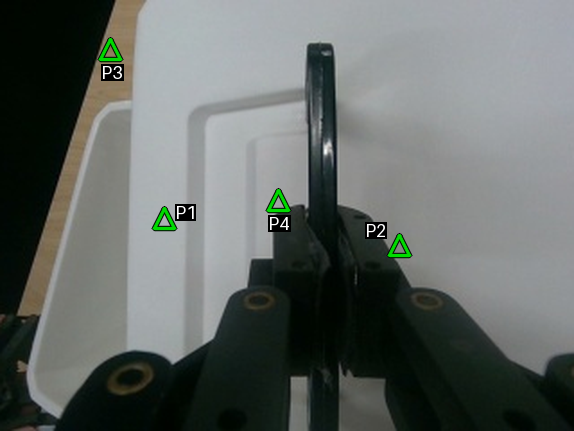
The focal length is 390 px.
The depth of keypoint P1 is 0.189 m.
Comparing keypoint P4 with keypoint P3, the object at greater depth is keypoint P3.
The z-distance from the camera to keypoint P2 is 0.153 m.
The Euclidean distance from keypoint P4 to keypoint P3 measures 0.486 m.
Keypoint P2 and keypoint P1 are 0.110 m apart.
